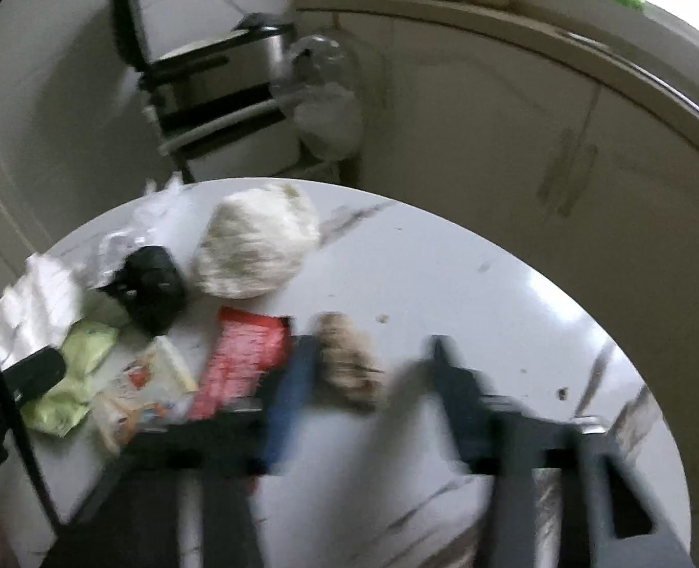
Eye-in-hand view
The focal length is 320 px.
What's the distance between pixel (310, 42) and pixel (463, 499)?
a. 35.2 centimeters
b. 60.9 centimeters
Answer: b
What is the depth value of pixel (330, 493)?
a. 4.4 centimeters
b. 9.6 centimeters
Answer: b
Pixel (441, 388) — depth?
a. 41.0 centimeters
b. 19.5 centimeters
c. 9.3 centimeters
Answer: c
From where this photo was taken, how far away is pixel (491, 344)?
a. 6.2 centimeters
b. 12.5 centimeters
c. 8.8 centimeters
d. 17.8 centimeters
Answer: b
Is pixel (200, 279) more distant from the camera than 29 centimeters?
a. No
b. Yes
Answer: a
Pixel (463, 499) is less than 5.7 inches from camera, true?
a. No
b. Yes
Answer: b
